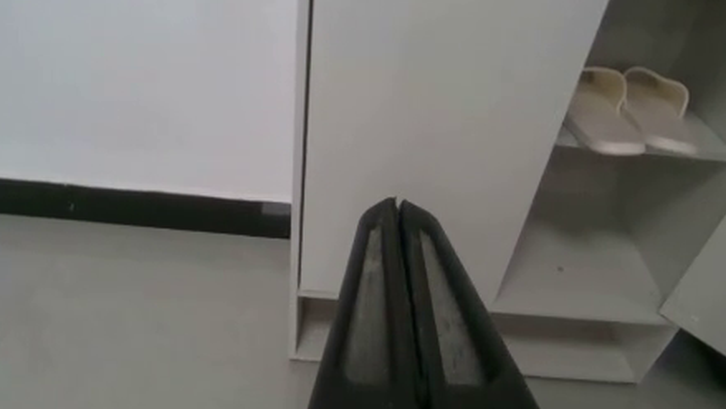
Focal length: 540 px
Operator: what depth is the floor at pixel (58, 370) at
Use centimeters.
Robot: About 67.2 centimeters
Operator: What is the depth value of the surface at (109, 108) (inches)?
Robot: About 30.3 inches
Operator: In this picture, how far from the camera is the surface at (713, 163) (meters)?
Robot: About 0.629 meters
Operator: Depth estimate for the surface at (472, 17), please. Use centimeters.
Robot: About 43.9 centimeters
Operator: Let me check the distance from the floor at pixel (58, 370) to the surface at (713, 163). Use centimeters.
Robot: About 83.3 centimeters
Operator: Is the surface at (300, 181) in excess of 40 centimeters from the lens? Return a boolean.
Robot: True
